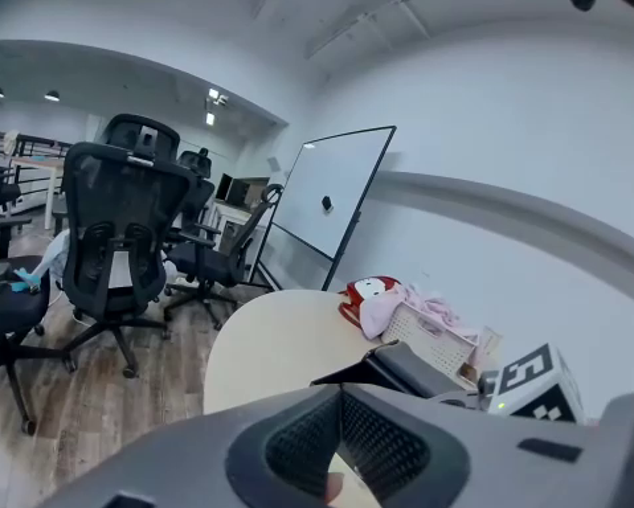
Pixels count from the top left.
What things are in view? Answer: Office chairs, whiteboard, round-edged table, basket with cloth, patterned cube
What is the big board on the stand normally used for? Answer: It is used for writing and drawing with erasable markers.
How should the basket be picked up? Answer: By its rim, keeping it level
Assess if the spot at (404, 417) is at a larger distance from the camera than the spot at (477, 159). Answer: Nope
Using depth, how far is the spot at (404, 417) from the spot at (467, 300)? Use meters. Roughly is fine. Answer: The spot at (467, 300) lies at a distance from the spot at (404, 417) of about 0.98 meters.
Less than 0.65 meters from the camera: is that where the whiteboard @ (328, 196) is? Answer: Nope
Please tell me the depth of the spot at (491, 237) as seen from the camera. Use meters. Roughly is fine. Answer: The picture puts the spot at (491, 237) at a depth of 0.74 meters.
